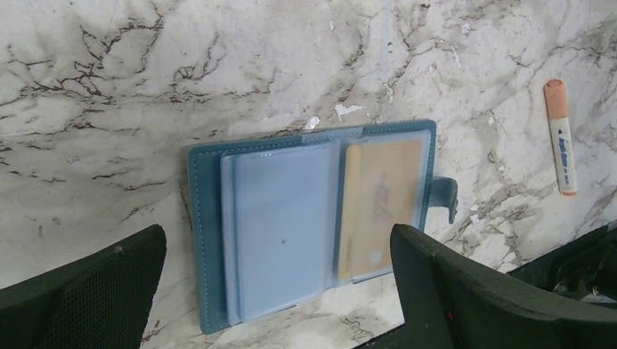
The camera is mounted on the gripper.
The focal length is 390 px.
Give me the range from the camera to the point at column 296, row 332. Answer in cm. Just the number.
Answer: 24.5
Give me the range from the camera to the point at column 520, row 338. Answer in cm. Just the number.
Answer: 6.6
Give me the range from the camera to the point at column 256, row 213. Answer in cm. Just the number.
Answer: 18.9
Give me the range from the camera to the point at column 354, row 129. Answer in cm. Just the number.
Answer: 21.7
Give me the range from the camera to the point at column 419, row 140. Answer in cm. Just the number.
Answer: 23.8
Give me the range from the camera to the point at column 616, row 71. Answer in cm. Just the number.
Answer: 35.2
